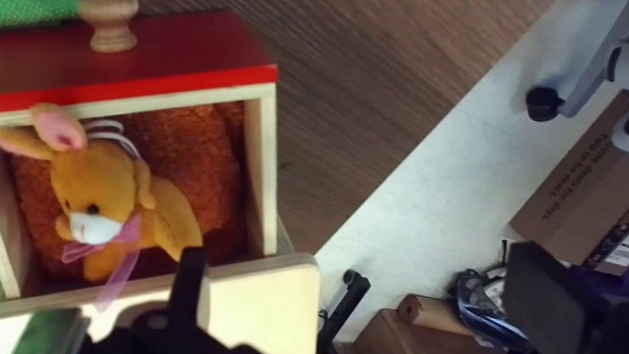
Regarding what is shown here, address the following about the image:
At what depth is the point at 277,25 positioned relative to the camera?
285 mm

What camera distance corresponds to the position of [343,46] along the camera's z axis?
0.993 feet

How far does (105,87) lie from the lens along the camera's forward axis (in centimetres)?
18.0

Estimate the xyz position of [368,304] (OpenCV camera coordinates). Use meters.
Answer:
(0.146, 0.345, 1.482)

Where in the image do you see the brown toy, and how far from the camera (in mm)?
(100, 178), 196 mm

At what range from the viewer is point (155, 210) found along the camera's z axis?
0.217 metres

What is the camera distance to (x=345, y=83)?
0.315 metres

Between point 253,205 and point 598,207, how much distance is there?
1.280 m

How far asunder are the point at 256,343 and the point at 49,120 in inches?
5.53

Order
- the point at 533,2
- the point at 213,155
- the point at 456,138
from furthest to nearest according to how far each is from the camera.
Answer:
the point at 456,138 > the point at 533,2 > the point at 213,155

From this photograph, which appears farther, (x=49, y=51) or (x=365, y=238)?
(x=365, y=238)

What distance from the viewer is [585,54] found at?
120.5 centimetres

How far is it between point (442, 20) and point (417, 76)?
3.3cm

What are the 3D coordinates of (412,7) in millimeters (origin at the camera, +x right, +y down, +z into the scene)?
(52, -89, 301)

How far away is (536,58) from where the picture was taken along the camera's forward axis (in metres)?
1.175

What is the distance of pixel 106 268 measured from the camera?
0.231 m

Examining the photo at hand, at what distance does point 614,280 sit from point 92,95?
1.596 metres

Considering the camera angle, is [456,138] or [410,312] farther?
[410,312]
